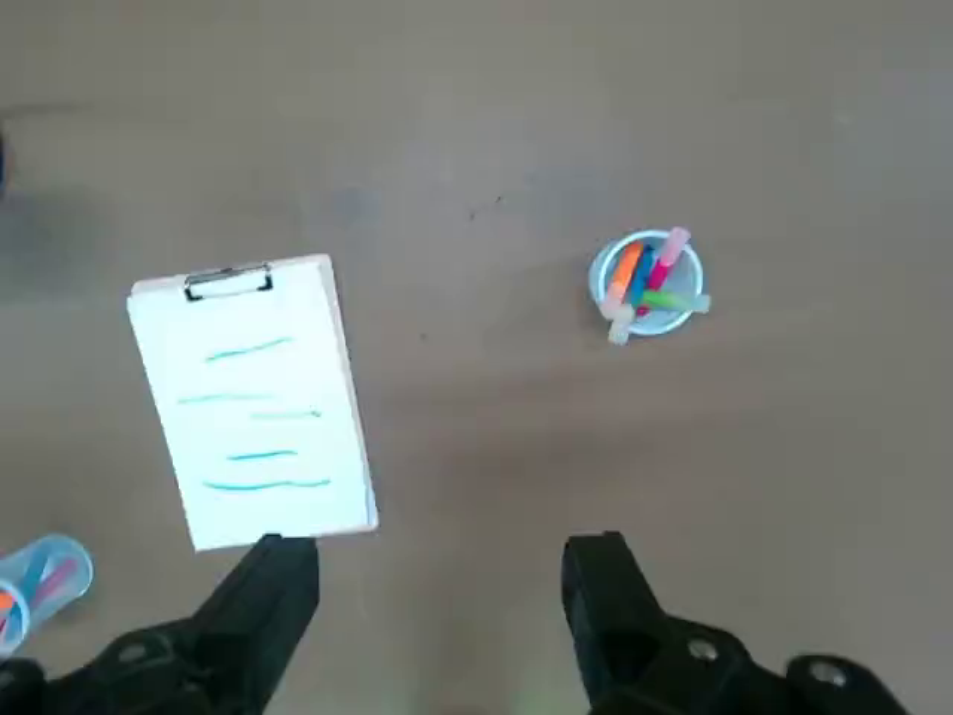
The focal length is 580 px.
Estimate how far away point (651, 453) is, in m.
0.624
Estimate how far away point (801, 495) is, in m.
0.625
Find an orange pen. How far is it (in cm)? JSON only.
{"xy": [630, 256], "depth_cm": 50.6}
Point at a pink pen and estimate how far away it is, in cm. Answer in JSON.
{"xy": [679, 237], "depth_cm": 48.0}
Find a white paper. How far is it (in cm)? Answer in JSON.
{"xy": [246, 368], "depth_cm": 62.3}
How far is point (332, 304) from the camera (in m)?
0.606
